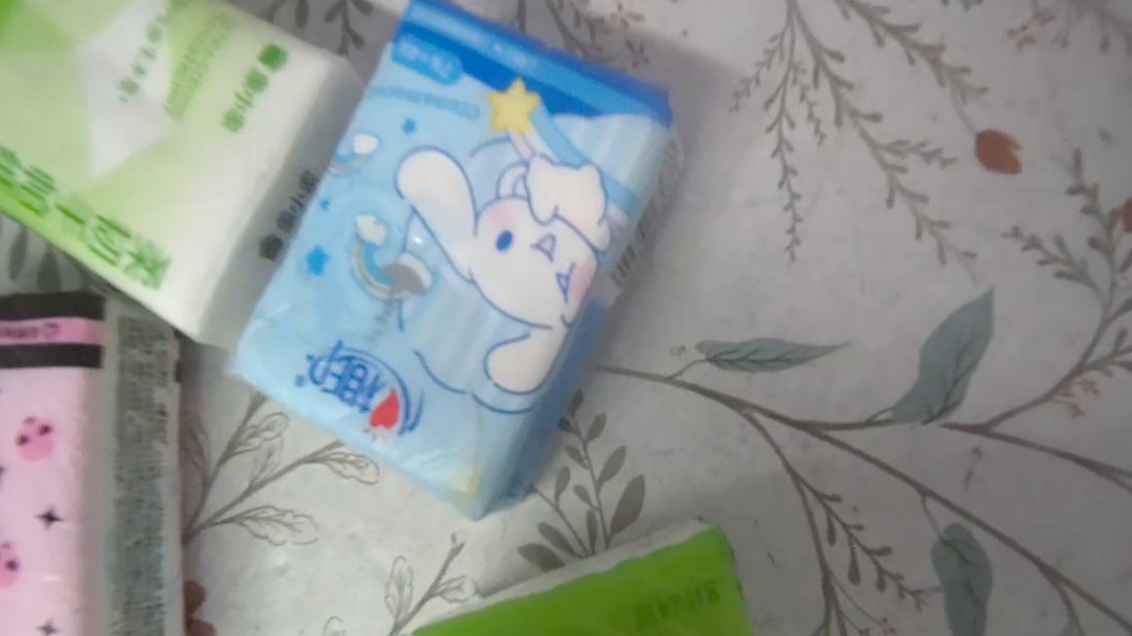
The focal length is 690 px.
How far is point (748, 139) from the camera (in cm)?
13.9
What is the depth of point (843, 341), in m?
0.14
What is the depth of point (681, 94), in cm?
14.1
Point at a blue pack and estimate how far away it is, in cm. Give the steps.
Pixel: (433, 311)
Edges: (367, 452), (565, 55)
Size in pixels = √((565 - 367)² + (452 - 55)²) = 444 px
Actual size ≈ 7.1 cm
Distance = focal length · actual size / size in pixels = 690 · 7.1 / 444 = 11.0 cm
